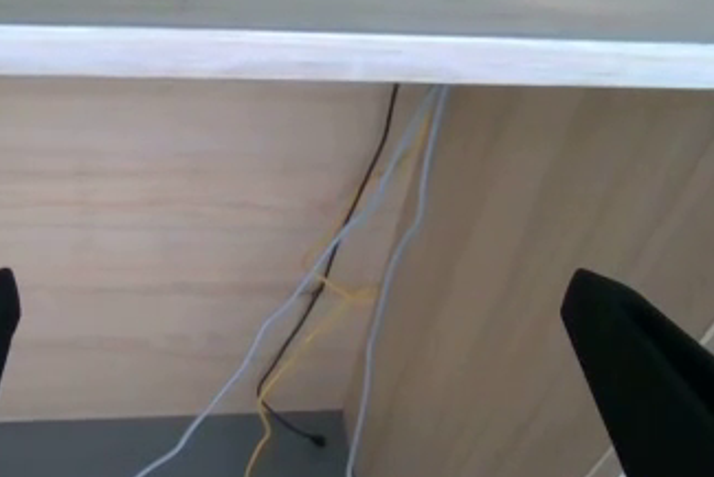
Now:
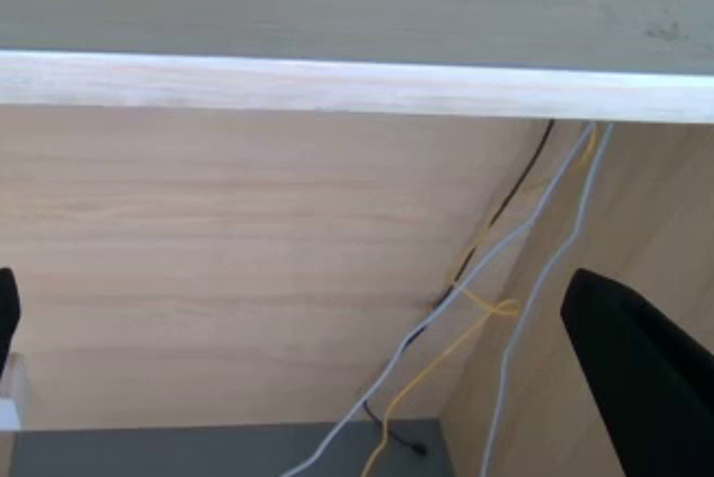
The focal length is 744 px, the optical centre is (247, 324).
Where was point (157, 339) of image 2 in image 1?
[36, 330]
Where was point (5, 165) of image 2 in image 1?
out of view
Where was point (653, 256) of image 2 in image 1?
[473, 236]
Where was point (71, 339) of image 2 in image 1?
out of view
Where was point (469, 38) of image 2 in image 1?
out of view
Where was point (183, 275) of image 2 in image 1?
[48, 265]
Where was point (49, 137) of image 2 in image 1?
out of view
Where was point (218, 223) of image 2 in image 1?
[72, 212]
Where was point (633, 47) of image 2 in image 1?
out of view
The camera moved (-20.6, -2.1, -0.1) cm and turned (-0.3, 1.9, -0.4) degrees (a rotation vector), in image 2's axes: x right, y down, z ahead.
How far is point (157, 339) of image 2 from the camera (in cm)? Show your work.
Same point in image 1: (36, 330)
Lens distortion: small
With the camera's turn undone = (36, 330) rotated by (0.3, -1.9, 0.4) degrees = (9, 325)
Disparity in x = 9 - 157 = -148 px
Pixels from centre = 9 - 247 = -238 px
Depth = (focal length * move right - pixels from centre * move ahead) / disparity = (744 * (-20.6) - (-238) * (-0.1)) / (-148) = (-15326.4 - 23.8) / (-148) = -15350.2 / (-148) = 103.7 cm
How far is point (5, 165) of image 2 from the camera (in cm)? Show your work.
Same point in image 1: out of view, so can't triangulate
Depth by eye ~ 79.8 cm
